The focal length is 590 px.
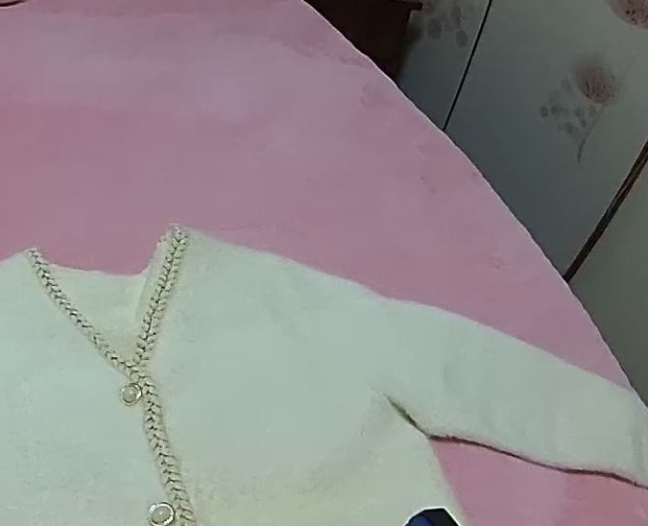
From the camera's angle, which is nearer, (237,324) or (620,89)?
(237,324)

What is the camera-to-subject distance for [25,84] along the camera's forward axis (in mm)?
883

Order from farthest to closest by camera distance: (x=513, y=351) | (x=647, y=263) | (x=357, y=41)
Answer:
(x=357, y=41)
(x=647, y=263)
(x=513, y=351)

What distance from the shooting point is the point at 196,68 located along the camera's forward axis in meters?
1.039

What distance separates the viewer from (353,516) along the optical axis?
482mm

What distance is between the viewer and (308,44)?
1.254 m

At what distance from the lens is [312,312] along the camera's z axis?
64.7cm

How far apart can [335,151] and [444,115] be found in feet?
4.060

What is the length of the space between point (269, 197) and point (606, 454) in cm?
54.4

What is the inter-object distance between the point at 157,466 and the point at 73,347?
152 millimetres

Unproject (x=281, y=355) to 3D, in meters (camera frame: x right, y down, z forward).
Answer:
(-0.042, 0.093, 0.594)

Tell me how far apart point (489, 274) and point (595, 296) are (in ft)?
2.906

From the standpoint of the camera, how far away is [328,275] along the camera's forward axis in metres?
0.702

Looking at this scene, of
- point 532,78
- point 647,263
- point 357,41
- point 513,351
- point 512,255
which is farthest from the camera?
point 357,41

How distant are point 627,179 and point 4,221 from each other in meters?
1.416

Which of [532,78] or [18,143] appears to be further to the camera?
[532,78]

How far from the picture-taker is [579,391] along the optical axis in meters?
0.691

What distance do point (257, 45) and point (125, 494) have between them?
0.989 meters

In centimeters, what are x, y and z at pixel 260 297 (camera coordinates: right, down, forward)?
(-6.9, 3.7, 64.2)

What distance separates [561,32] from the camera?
59.17 inches

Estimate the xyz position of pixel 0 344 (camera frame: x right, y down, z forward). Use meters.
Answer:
(-0.309, 0.075, 0.503)

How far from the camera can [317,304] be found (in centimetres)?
65.8

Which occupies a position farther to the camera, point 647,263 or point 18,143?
point 647,263
